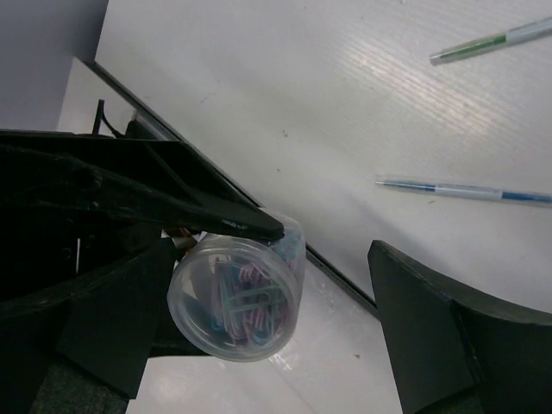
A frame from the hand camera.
What's the camera depth reading for point (407, 31) (cm)? 28.8 centimetres.
Can you tell how far the pens at (465, 190) is from the camera (cm)? 27.4 centimetres.
Calculate the distance from point (407, 31) to the pens at (465, 190). In cm, please. 14.4 centimetres.
In terms of distance to the camera, which is greater: point (46, 186) or point (310, 326)? Point (310, 326).
